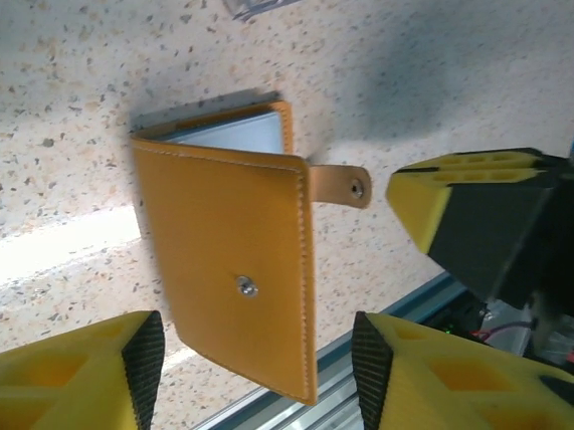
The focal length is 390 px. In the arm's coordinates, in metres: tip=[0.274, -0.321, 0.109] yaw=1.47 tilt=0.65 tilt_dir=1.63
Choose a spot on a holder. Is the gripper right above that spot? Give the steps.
Holder: pixel (232, 269)
Where the gripper would land: (122, 202)
Error right in the picture ≈ 0.023 m
Error up in the picture ≈ -0.016 m
Picture right, in the arm's axes = (cos(yaw), sin(yaw)) = (cos(1.47), sin(1.47)) = (0.101, 0.995)
Picture up, in the arm's axes = (-sin(yaw), cos(yaw)) = (-0.995, 0.101)
Move = error right × picture right + error up × picture up = 0.023 × (0.101, 0.995) + (-0.016) × (-0.995, 0.101) = (0.018, 0.021) m
Target = tip + move = (0.274, -0.321) + (0.018, 0.021) = (0.292, -0.300) m
Distance to move = √(0.018² + 0.021²) = 0.028 m
Lined up (within 0.02 m)? 0.028 ≥ 0.02, so no
